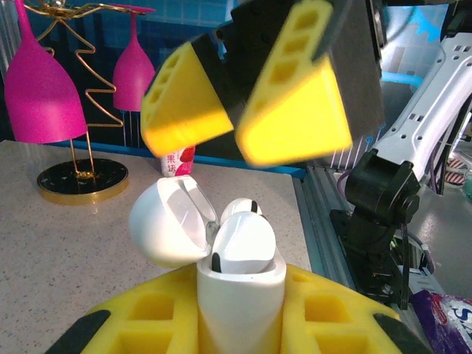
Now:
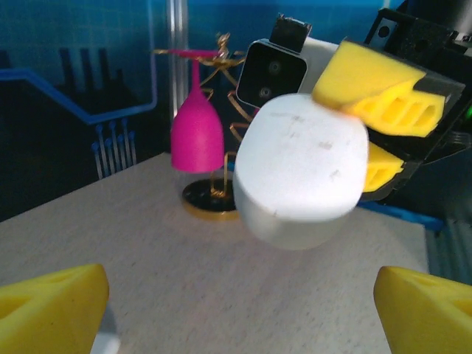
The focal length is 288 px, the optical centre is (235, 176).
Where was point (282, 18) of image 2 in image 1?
moved
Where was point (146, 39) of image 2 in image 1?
out of view
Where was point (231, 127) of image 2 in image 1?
[87, 93]
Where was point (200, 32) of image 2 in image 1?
out of view
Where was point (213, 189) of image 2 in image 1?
[78, 171]
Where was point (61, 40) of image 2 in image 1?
out of view
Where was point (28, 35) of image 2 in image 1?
out of view
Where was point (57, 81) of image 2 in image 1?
out of view
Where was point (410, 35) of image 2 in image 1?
moved
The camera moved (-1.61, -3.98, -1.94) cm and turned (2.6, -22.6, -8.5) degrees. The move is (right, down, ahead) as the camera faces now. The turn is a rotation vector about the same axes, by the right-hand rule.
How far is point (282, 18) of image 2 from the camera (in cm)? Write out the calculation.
In image 1: it moved, so can't triangulate
Depth ~ 17.8 cm
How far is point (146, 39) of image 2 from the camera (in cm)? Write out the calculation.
In image 1: out of view, so can't triangulate
Depth ~ 71.9 cm
